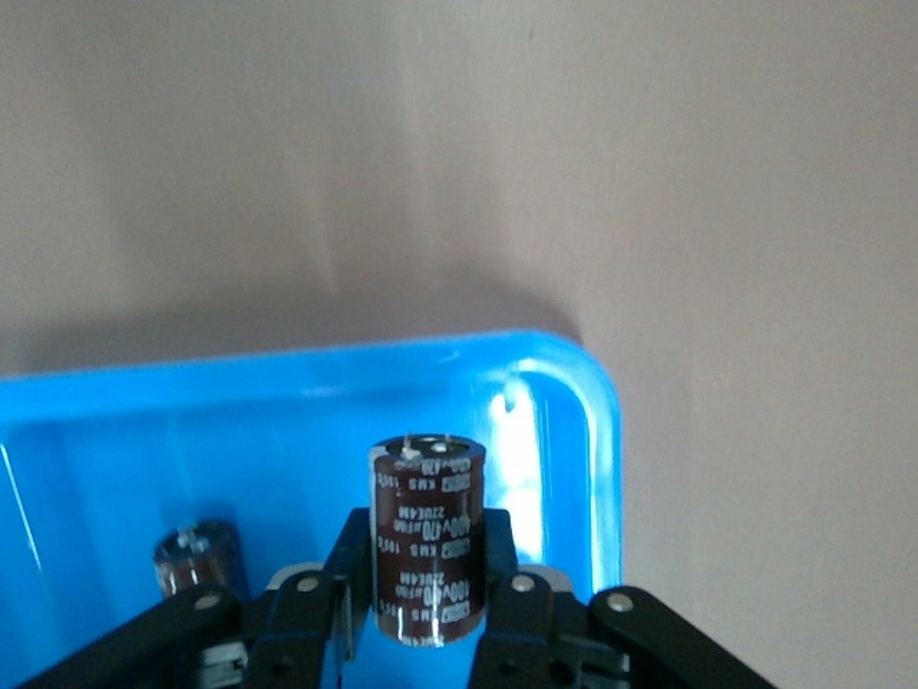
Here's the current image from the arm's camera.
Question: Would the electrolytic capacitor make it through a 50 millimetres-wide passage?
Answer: yep

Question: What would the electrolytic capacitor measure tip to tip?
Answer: about 49 millimetres

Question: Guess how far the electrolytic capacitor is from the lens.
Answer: about 127 millimetres

